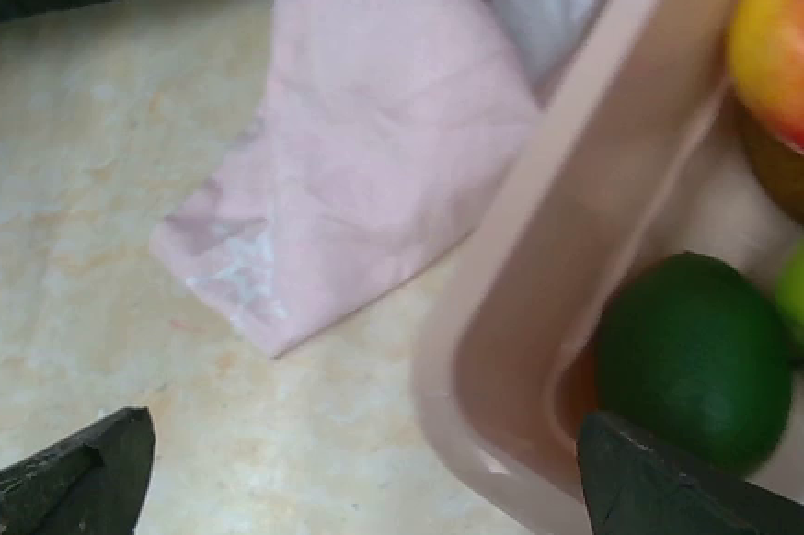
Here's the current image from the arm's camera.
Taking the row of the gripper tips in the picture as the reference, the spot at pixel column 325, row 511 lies below it.
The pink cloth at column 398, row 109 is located 7 inches from the end effector's fingertips.
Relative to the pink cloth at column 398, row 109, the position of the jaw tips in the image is lower.
